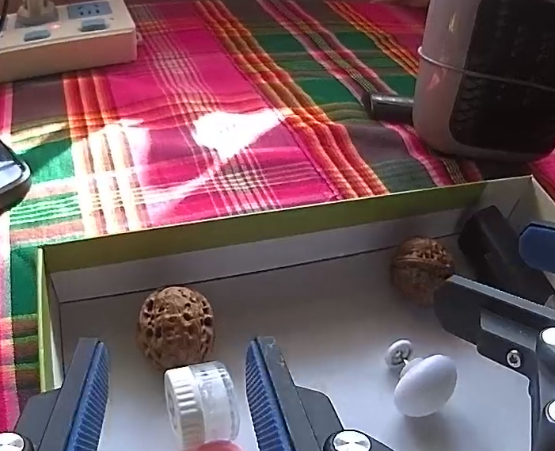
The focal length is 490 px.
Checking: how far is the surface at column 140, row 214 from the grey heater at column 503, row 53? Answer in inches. 8.5in or so.
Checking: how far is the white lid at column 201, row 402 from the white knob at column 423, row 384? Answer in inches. 3.1in or so.
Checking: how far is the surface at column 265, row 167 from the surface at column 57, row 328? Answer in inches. 5.5in or so.
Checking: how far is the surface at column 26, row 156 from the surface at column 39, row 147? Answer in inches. 0.4in or so.
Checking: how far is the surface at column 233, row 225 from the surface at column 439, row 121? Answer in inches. 6.2in or so.
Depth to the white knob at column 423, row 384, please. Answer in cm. That's 16.0cm.
